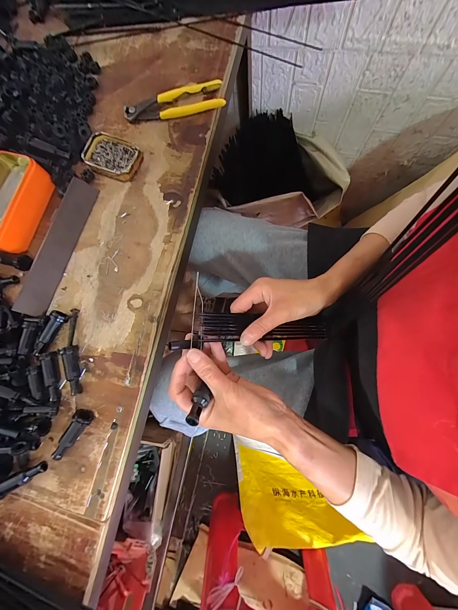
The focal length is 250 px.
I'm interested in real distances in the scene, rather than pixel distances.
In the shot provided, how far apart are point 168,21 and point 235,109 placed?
11.50 inches

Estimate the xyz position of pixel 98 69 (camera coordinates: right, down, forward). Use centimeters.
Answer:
(-23.1, -41.5, 44.7)

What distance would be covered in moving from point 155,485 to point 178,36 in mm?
1110

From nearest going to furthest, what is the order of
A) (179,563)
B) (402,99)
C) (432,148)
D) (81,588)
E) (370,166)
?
(81,588)
(402,99)
(432,148)
(370,166)
(179,563)

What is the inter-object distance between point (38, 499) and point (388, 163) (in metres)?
1.078

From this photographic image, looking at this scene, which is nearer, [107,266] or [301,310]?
[301,310]

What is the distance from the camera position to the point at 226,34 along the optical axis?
1.400ft

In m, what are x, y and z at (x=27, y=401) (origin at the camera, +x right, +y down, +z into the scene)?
(-0.264, 0.126, 0.332)

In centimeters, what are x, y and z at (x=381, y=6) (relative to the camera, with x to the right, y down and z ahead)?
(27.5, -53.8, 45.7)

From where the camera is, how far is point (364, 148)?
0.726 metres

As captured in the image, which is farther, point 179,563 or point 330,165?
point 179,563

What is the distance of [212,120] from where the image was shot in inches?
16.22

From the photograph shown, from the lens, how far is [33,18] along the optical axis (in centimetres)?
48.6

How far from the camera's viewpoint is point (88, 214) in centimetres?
40.5

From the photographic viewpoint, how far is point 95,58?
0.455 metres

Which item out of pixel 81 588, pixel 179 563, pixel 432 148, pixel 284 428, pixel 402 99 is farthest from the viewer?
pixel 179 563

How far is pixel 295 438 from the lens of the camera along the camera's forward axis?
26.0 cm

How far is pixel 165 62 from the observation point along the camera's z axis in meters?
0.440

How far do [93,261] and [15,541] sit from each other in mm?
375

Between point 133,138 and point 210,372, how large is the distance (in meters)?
0.408

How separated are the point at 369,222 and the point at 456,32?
0.423 meters

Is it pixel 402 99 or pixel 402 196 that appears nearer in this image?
pixel 402 99

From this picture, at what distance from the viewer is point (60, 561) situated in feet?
1.012
